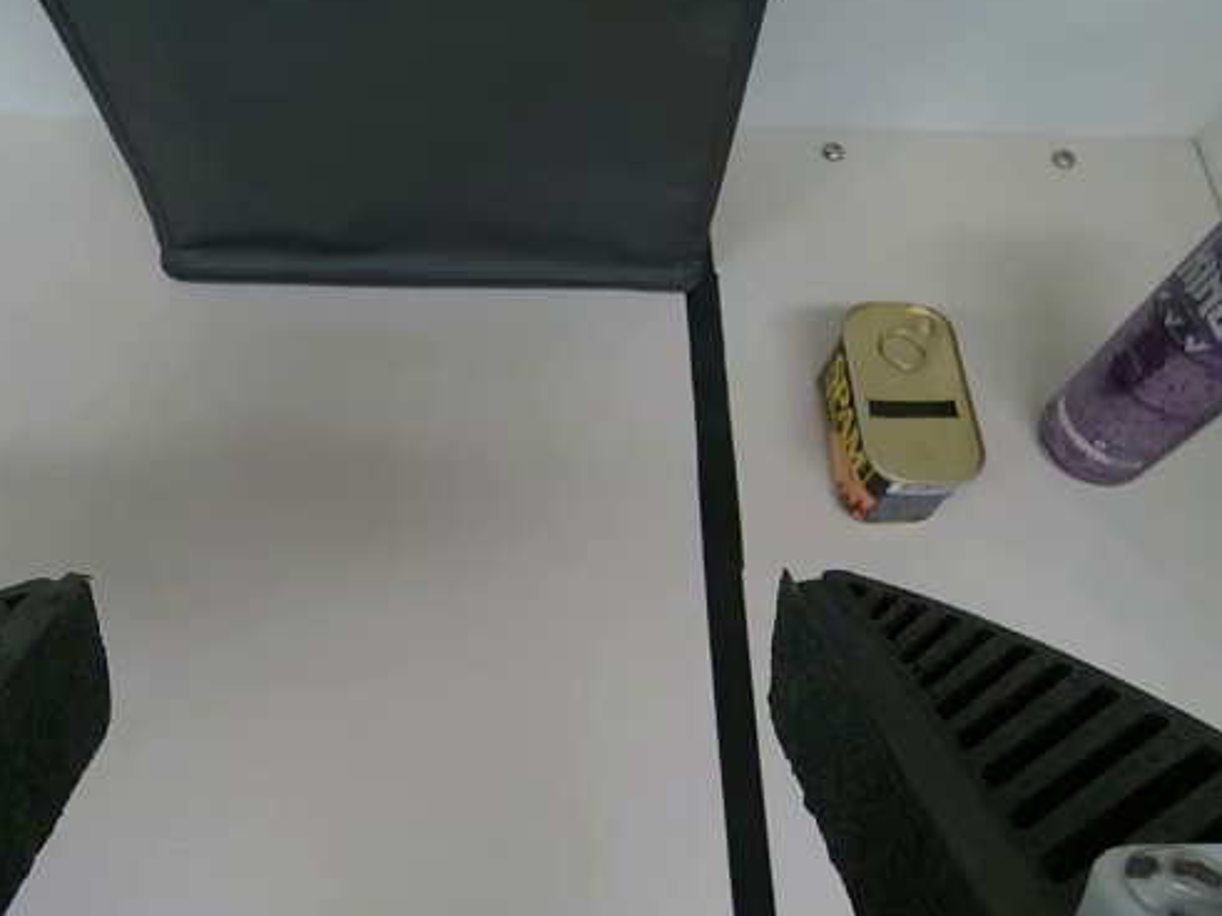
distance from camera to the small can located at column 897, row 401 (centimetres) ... 46.2
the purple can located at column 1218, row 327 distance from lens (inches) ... 15.4
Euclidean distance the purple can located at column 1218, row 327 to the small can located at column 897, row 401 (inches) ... 5.0
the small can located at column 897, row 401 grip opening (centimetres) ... 6.4
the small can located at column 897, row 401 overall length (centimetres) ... 10.9
